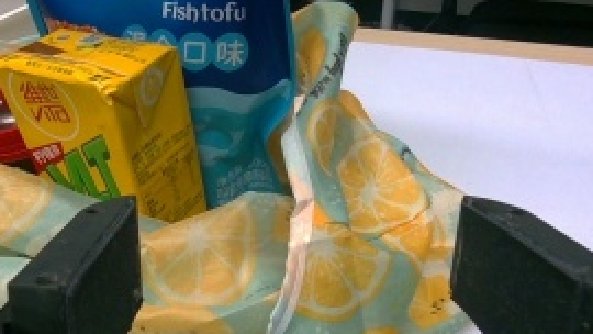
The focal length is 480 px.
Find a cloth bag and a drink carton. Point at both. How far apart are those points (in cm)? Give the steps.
Cloth bag: at (339, 262), depth ≈ 16.0 cm
Drink carton: at (102, 119), depth ≈ 17.3 cm
Gap across the image ≈ 9.7 cm
Depth gap = 17.3 − 16.0 = 1.3 cm
Total distance = √(gap across the image² + depth gap²) = √(9.7² + 1.3²) = 9.8 cm
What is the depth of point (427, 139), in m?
0.32
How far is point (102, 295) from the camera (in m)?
0.08
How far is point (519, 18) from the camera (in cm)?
103.3
